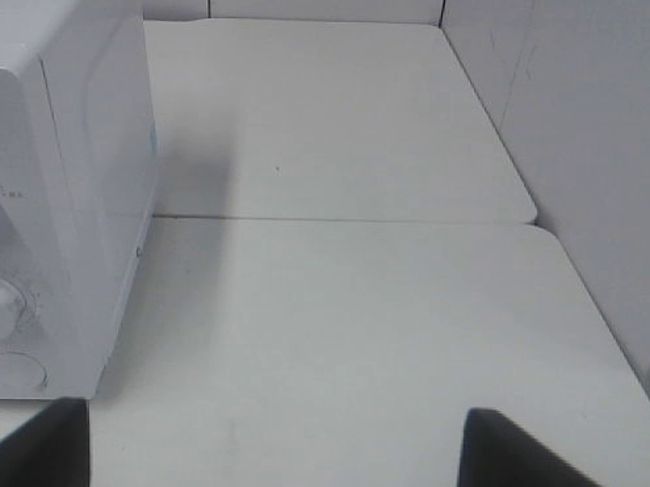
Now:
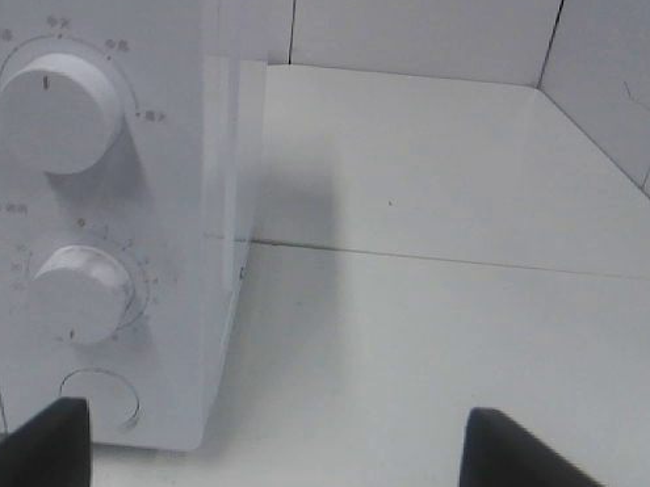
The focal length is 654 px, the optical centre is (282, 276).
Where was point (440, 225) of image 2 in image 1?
[316, 186]
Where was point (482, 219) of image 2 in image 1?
[353, 178]
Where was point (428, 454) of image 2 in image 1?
[267, 384]
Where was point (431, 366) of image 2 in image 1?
[283, 316]
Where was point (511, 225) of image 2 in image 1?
[376, 181]
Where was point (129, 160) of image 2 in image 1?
[5, 222]
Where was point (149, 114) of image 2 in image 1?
[11, 194]
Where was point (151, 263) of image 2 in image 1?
[34, 283]
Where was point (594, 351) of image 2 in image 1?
[412, 292]
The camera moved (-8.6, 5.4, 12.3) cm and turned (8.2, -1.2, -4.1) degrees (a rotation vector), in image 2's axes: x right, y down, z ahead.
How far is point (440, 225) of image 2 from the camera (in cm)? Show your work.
Same point in image 1: (316, 186)
Lens distortion: small
With the camera's turn undone = (316, 186) rotated by (-8.2, 1.2, 4.1) degrees = (332, 283)
Parallax in x = 332 − 440 = -108 px
Pixels from centre = 332 − 282 = 50 px
Depth = (focal length × move right − pixels from centre × move ahead) / parallax = (654 × (-8.6) − 50 × 12.3) / (-108) = (-5624.4 − 615) / (-108) = -6239.4 / (-108) = 57.8 cm
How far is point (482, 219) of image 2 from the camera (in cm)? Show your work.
Same point in image 1: (353, 178)
Lens distortion: small
With the camera's turn undone = (353, 178) rotated by (-8.2, 1.2, 4.1) degrees = (370, 278)
Parallax in x = 370 − 482 = -112 px
Pixels from centre = 370 − 282 = 88 px
Depth = (focal length × move right − pixels from centre × move ahead) / parallax = (654 × (-8.6) − 88 × 12.3) / (-112) = (-5624.4 − 1082.4) / (-112) = -6706.8 / (-112) = 59.9 cm
